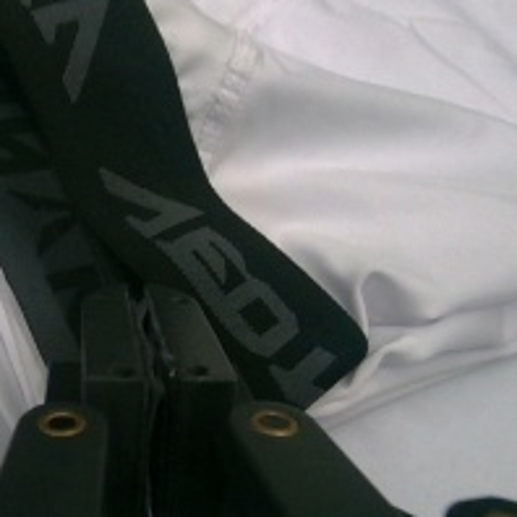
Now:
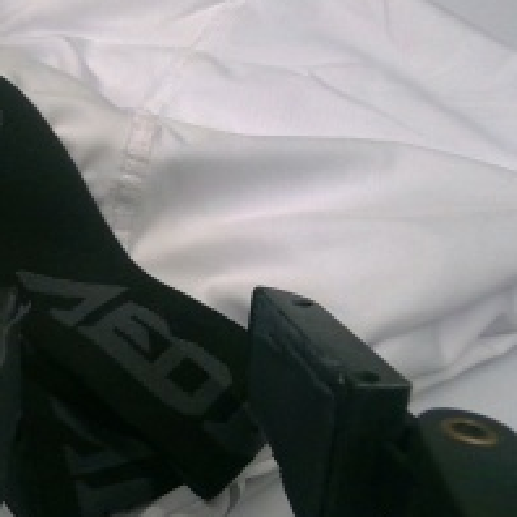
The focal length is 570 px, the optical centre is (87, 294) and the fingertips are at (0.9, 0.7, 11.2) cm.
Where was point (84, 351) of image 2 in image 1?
[161, 267]
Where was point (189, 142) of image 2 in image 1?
[289, 70]
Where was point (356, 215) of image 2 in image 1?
[445, 180]
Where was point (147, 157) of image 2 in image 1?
[248, 76]
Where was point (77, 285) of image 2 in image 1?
[156, 198]
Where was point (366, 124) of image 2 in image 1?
[459, 90]
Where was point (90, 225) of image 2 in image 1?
[177, 138]
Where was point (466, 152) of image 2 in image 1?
out of view
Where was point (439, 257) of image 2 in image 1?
[516, 240]
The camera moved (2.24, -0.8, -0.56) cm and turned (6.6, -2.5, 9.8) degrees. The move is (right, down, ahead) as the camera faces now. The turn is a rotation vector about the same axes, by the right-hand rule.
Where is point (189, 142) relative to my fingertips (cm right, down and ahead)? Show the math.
Same point in image 1: (289, 70)
Lens distortion: small
With the camera's turn undone = (289, 70) rotated by (-6.6, 2.5, -9.8) degrees = (274, 108)
Shift in x = 274 - 189 = 85 px
Pixels from centre = 274 - 87 = 187 px
Depth = (focal length · move right - pixels from centre · move ahead) / shift = (570 · 2.24 - 187 · (-0.56)) / 85 = (1276.8 - (-104.72)) / 85 = 1381.52 / 85 = 16.3 cm
Right of the camera = (x - centre x) · depth / focal length = (189 - 87) · 16.3 / 570 = 2.9 cm
Down from the camera = (y - centre y) · depth / focal length = (142 - 294) · 16.3 / 570 = -4.3 cm
Offset = (right, down, depth) - fingertips = (2.9, -4.3, 16.3) - (0.9, 0.7, 11.2) = (2.0, -5.0, 5.1) cm
Would the fingertips close on that exact spot? no
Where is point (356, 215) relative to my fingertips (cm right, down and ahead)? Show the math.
Same point in image 1: (445, 180)
Lens distortion: small
With the camera's turn undone = (445, 180) rotated by (-6.6, 2.5, -9.8) degrees = (452, 183)
Shift in x = 452 - 356 = 96 px
Pixels from centre = 452 - 87 = 365 px
Depth = (focal length · move right - pixels from centre · move ahead) / shift = (570 · 2.24 - 365 · (-0.56)) / 96 = (1276.8 - (-204.4)) / 96 = 1481.2 / 96 = 15.4 cm
Right of the camera = (x - centre x) · depth / focal length = (356 - 87) · 15.4 / 570 = 7.3 cm
Down from the camera = (y - centre y) · depth / focal length = (215 - 294) · 15.4 / 570 = -2.1 cm
Offset = (right, down, depth) - fingertips = (7.3, -2.1, 15.4) - (0.9, 0.7, 11.2) = (6.4, -2.8, 4.2) cm
Would the fingertips close on that exact spot? no
